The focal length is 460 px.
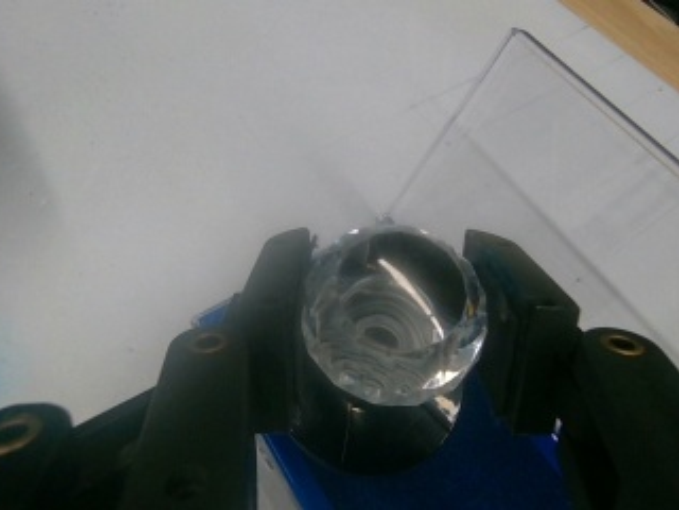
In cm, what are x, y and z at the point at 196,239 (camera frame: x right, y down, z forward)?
(-6.0, -0.7, 19.4)

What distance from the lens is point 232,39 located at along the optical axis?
0.841ft

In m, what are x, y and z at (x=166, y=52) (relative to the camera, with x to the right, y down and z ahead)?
(-0.092, -0.108, 0.246)

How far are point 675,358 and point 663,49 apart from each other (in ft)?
0.803

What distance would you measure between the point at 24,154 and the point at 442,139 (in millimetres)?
196

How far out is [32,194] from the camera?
19.7 cm

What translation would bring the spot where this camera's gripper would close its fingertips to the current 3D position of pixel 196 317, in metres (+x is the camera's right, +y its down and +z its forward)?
(-0.064, 0.015, 0.059)

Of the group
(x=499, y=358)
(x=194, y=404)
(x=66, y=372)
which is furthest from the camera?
(x=66, y=372)

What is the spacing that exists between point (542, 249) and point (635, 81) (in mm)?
147

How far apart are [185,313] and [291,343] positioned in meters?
0.109

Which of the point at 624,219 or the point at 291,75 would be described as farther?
the point at 291,75

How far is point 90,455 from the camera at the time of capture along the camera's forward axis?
63 millimetres

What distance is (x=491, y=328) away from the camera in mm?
89

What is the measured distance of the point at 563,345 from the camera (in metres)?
0.077

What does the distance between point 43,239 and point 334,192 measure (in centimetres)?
12.2

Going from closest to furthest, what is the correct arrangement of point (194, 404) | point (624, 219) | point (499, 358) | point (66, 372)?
point (194, 404), point (499, 358), point (66, 372), point (624, 219)

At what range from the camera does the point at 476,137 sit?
0.237 meters

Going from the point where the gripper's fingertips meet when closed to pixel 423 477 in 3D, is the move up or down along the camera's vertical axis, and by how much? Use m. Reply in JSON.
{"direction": "down", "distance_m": 0.061}

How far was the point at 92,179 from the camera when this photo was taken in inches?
8.02

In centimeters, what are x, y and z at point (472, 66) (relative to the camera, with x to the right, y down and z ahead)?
(7.7, -10.8, 26.4)

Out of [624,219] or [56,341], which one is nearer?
[56,341]

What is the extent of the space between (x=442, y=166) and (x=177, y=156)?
0.413ft

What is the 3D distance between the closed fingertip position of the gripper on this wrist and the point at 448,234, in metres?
0.103

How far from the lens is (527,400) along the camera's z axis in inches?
3.16

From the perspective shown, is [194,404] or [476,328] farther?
[476,328]

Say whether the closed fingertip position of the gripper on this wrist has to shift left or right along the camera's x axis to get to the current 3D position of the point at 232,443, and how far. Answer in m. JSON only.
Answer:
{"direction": "left", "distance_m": 0.024}

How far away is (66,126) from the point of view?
0.216m
